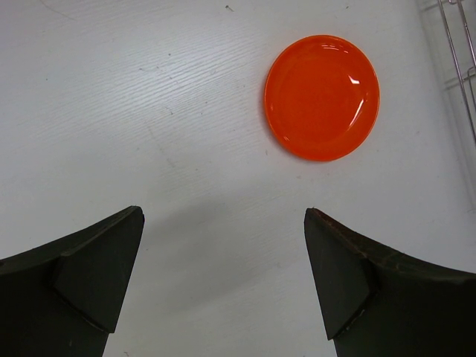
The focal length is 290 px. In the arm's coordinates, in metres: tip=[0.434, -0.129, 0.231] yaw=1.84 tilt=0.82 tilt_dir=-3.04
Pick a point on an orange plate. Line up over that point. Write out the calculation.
Orange plate: at (321, 97)
Going straight down, the gripper lands at: (198, 180)
Offset right in the picture ≈ 0.153 m
Offset up in the picture ≈ 0.104 m
Picture right, in the arm's axes = (cos(yaw), sin(yaw)) = (cos(1.84), sin(1.84)) = (-0.266, 0.964)
Picture up, in the arm's axes = (-sin(yaw), cos(yaw)) = (-0.964, -0.266)
Move = offset right × picture right + offset up × picture up = 0.153 × (-0.266, 0.964) + 0.104 × (-0.964, -0.266) = (-0.141, 0.120) m
Target = tip + move = (0.434, -0.129) + (-0.141, 0.120) = (0.293, -0.009) m
Length of the move = √((-0.141)² + 0.120²) = 0.185 m
Lined up before the move (within 0.02 m)? 0.185 ≥ 0.02, so no
